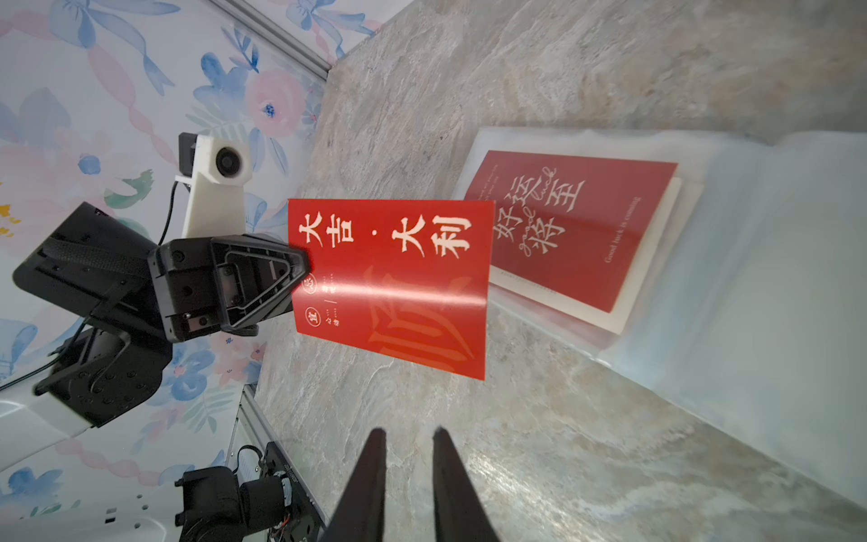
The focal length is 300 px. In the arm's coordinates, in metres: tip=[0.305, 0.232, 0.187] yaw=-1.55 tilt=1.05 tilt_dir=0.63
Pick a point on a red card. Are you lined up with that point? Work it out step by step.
Red card: pixel (393, 294)
Going straight down, the gripper lands at: (594, 410)
Offset right in the picture ≈ -0.059 m
Offset up in the picture ≈ 0.063 m
Picture right, in the arm's axes = (cos(yaw), sin(yaw)) = (cos(-1.55), sin(-1.55)) = (0.021, -1.000)
Picture up, in the arm's axes = (-sin(yaw), cos(yaw)) = (1.000, 0.021)
Move = offset right × picture right + offset up × picture up = -0.059 × (0.021, -1.000) + 0.063 × (1.000, 0.021) = (0.062, 0.060) m
Goal = tip + move = (0.305, 0.232) + (0.062, 0.060) = (0.367, 0.292) m
Distance to move = √(0.062² + 0.060²) = 0.086 m
Lined up (within 0.02 m)? 0.086 ≥ 0.02, so no
